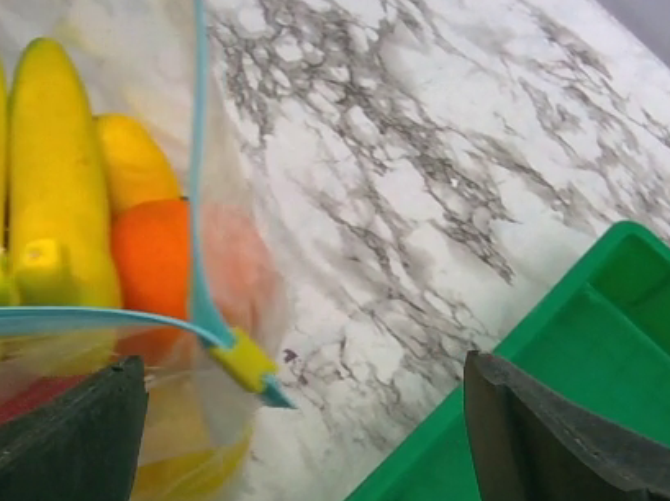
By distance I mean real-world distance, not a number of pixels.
If I drew a straight line from pixel <405, 33> to pixel <459, 320>, how long would it be?
Answer:
28.1 cm.
If I drew a straight line from pixel <620, 313> to pixel <580, 341>, how long would it be?
Answer:
4.3 cm.
If I drew a straight line from pixel <354, 264> to pixel <357, 171>, how long would it be?
Answer:
8.1 cm.
